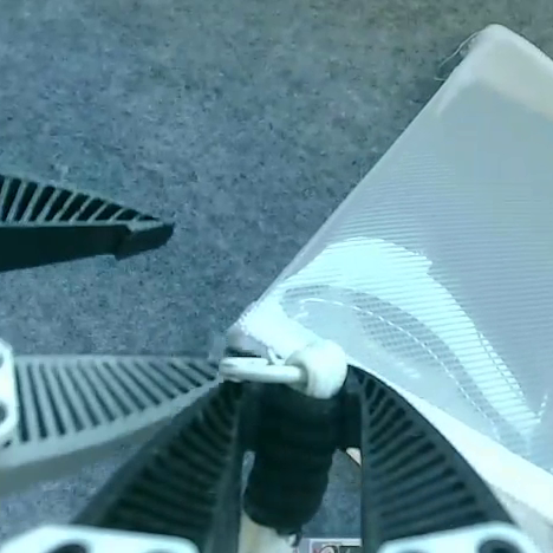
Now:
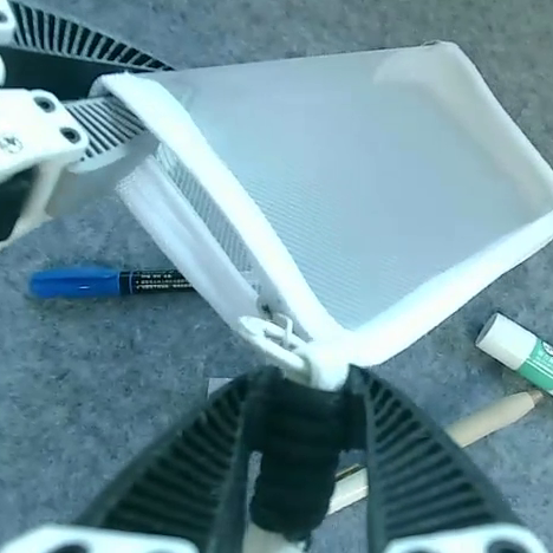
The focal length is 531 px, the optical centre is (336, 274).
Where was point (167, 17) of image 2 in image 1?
[203, 93]
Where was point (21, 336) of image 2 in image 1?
[49, 483]
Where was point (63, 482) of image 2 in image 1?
out of view
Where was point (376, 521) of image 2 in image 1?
on the gripper
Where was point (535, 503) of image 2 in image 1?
out of view
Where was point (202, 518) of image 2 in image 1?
on the gripper
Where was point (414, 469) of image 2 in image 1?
on the gripper
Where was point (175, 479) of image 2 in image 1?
on the gripper
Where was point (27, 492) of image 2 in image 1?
out of view
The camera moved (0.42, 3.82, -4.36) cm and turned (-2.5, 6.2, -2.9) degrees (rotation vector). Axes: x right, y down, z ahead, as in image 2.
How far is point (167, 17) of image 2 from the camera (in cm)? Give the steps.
In image 1: (203, 93)
Lens distortion: small
Corrected for the turn = (203, 93) rotated by (2.5, -6.2, 2.9) degrees = (148, 52)
Shift in y = 52 − 17 = 35 px
Pixels from centre = 52 − 274 = -222 px
Depth = (focal length × move down − pixels from centre × move ahead) ÷ shift = (531 × 3.82 − (-222) × (-4.36)) ÷ 35 = (2028.42 − 967.92) ÷ 35 = 1060.5 ÷ 35 = 30.3 cm
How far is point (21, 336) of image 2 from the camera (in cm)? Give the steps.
In image 1: (49, 483)
Lens distortion: small
Corrected for the turn = (49, 483) rotated by (2.5, -6.2, 2.9) degrees = (-35, 453)
Shift in y = 453 − 336 = 117 px
Pixels from centre = 453 − 274 = 179 px
Depth = (focal length × move down − pixels from centre × move ahead) ÷ shift = (531 × 3.82 − 179 × (-4.36)) ÷ 117 = (2028.42 − (-780.44)) ÷ 117 = 2808.86 ÷ 117 = 24.0 cm
